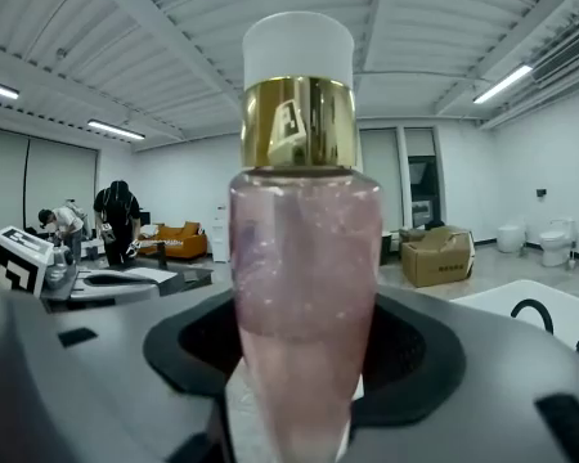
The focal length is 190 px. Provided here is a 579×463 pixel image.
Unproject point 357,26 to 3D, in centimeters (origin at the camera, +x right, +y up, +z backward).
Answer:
(64.5, 199.0, -116.7)

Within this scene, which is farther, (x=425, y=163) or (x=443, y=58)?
(x=425, y=163)

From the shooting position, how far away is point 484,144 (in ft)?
8.70

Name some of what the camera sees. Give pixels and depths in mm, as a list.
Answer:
- bottle (303, 291): 79 mm

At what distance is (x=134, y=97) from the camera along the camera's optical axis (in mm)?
2144

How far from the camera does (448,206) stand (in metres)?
3.12

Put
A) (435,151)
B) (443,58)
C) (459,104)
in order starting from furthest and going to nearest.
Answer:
(435,151), (459,104), (443,58)

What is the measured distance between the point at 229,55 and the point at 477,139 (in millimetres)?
4850

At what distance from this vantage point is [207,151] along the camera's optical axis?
4.03 meters

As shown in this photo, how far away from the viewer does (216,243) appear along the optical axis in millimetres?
3958

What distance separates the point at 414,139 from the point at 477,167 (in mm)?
1522

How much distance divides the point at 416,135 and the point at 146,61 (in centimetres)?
472.3

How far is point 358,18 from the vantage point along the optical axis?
106.4 cm

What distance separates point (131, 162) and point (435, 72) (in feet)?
22.54

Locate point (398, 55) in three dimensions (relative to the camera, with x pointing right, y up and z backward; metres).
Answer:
(1.307, 2.061, -1.503)

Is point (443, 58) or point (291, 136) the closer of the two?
point (291, 136)

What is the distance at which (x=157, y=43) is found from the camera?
1217 mm

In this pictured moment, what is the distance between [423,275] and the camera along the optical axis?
214.4 cm
